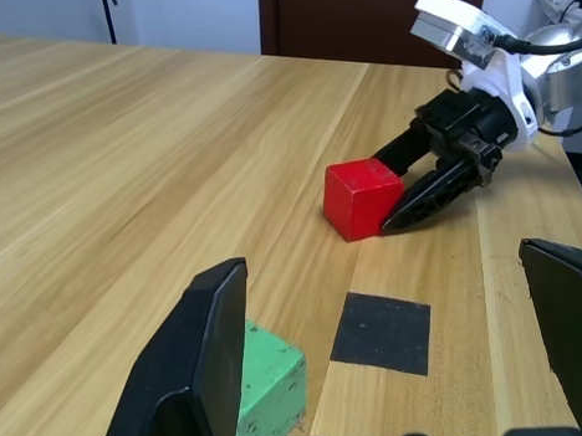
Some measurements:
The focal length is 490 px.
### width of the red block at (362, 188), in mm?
58 millimeters.

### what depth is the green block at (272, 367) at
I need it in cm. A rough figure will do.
19 centimeters.

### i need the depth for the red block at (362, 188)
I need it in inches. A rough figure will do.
13 inches.

